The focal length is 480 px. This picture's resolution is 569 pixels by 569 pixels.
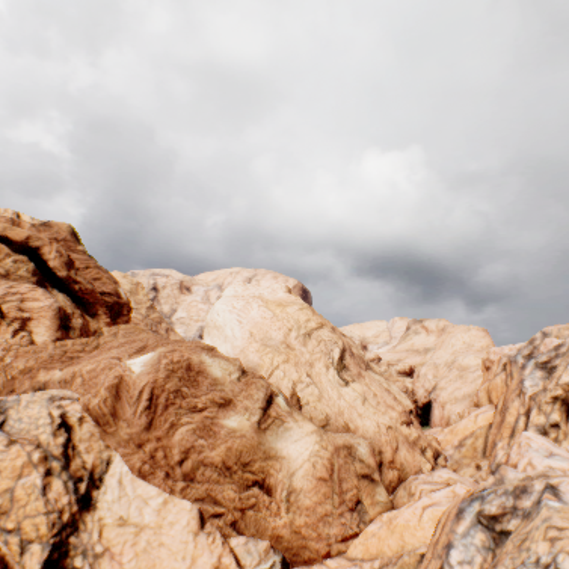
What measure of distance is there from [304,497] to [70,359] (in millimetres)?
18010

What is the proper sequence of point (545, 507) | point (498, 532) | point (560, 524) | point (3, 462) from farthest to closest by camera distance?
point (3, 462), point (498, 532), point (545, 507), point (560, 524)

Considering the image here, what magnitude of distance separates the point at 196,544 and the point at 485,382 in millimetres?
48011

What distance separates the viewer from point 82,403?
2863cm

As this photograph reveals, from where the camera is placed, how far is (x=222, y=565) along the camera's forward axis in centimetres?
2475

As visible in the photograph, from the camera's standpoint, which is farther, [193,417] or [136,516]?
[193,417]

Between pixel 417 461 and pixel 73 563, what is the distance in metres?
22.4

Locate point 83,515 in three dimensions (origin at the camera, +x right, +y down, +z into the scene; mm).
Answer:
(-9308, 11061, 25116)

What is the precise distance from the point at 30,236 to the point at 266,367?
23992mm

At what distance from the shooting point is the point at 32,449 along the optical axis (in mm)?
25613

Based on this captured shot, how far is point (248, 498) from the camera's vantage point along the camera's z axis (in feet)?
89.6

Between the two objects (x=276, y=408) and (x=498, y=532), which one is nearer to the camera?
(x=498, y=532)

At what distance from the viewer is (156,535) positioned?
25.5 metres

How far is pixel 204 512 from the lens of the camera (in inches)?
1069

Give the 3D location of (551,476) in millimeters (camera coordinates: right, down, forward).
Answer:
(9240, 6627, 15718)

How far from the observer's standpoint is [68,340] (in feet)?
128

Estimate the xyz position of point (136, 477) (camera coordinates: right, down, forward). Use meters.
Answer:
(-7.57, 10.31, 27.48)

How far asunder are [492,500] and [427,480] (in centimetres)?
1525

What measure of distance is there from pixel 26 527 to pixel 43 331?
18932 millimetres

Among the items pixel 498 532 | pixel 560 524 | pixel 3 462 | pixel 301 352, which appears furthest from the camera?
pixel 301 352

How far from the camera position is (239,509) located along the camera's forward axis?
89.1 feet

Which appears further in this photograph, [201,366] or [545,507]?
[201,366]

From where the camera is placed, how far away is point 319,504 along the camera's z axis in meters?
27.8
